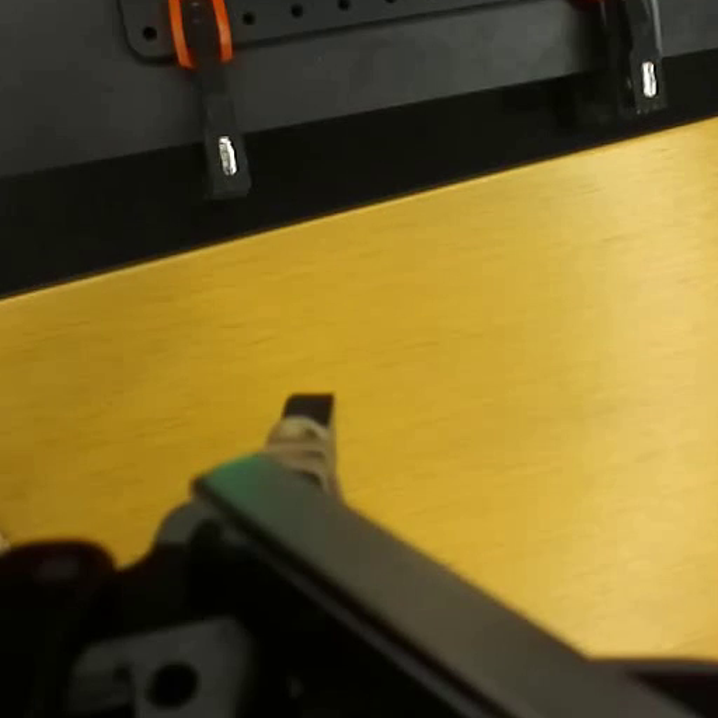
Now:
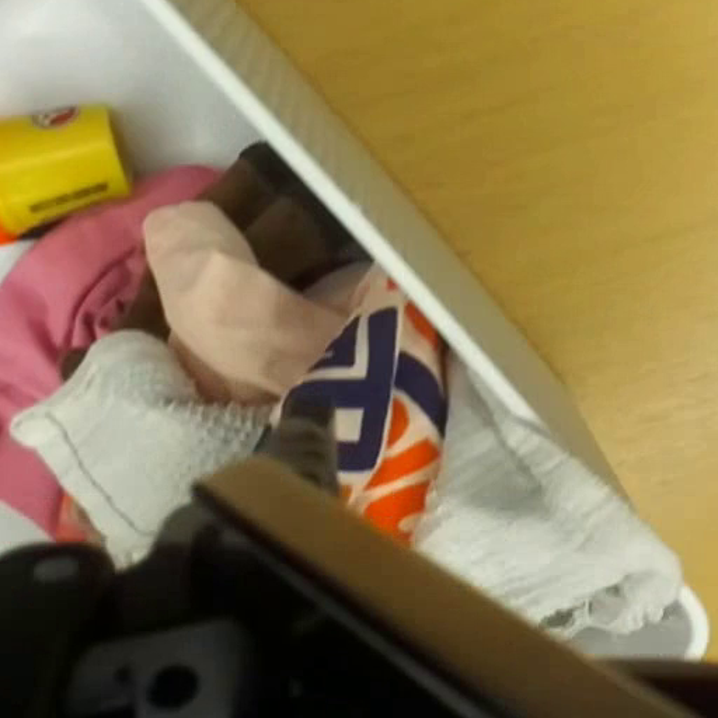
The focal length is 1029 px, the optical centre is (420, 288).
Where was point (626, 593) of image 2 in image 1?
out of view
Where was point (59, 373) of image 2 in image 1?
out of view
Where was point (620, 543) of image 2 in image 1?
out of view
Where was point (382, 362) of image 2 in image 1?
out of view
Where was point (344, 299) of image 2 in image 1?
out of view
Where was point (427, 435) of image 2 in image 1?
out of view
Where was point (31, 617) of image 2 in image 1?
on the gripper
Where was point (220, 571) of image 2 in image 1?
on the gripper
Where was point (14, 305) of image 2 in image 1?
out of view
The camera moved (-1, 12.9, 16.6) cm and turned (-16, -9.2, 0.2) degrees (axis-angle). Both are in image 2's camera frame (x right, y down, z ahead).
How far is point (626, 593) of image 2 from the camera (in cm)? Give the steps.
In image 1: out of view, so can't triangulate
Depth by eye ≈ 32.6 cm
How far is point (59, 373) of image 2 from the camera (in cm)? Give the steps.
In image 1: out of view, so can't triangulate
Depth by eye ≈ 41.5 cm
